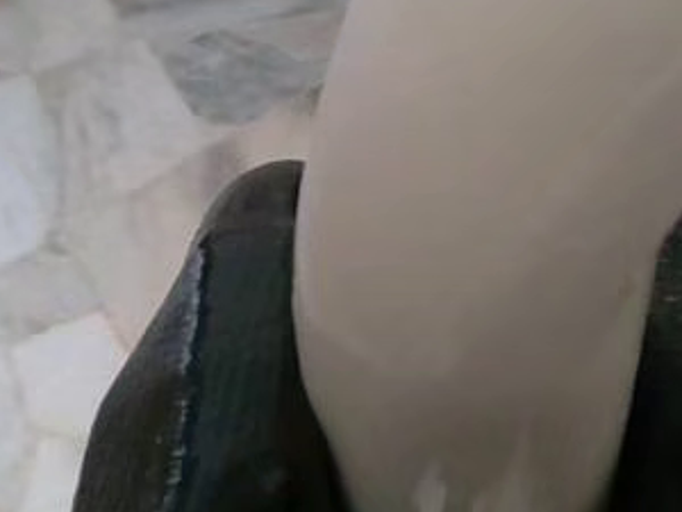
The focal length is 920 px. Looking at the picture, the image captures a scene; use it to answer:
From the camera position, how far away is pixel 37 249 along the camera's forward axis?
40.36 inches

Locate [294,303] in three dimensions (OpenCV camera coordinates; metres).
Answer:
(-0.003, 0.003, 0.062)

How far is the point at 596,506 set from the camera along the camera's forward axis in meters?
0.06

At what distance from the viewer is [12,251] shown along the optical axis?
1.03m

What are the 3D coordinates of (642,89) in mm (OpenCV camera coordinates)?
(20, -11, 60)

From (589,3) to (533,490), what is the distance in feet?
0.10

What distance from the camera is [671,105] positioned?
0.200 feet

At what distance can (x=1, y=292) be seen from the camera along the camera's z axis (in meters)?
0.99

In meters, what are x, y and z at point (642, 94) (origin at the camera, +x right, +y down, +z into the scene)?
(0.020, -0.011, 0.061)

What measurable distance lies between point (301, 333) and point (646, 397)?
0.076 feet

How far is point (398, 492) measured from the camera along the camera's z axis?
0.200 feet

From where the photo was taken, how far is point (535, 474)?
59 millimetres

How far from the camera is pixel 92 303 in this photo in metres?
0.97

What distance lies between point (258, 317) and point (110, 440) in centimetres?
1.3

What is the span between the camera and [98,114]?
1165mm
